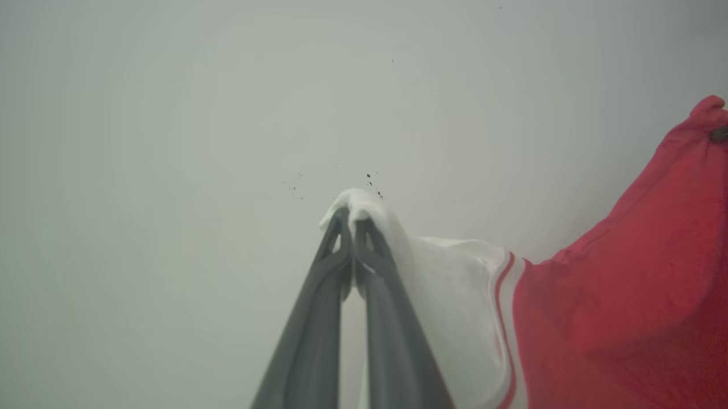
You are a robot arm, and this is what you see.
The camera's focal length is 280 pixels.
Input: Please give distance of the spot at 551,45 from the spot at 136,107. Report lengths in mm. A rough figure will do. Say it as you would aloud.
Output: five hundred seventeen millimetres
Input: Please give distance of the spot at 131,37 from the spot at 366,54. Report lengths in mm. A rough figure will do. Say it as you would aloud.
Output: two hundred ninety-two millimetres
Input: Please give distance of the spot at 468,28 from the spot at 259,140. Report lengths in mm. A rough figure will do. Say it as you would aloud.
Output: two hundred ninety-eight millimetres
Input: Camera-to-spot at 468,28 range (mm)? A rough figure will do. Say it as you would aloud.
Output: three hundred forty-three millimetres
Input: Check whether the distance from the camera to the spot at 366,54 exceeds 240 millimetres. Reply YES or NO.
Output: YES
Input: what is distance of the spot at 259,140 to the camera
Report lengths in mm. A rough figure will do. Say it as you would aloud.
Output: three hundred forty-four millimetres
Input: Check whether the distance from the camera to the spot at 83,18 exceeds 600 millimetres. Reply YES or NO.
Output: NO
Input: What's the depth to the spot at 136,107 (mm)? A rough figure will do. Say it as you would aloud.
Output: three hundred twenty-nine millimetres
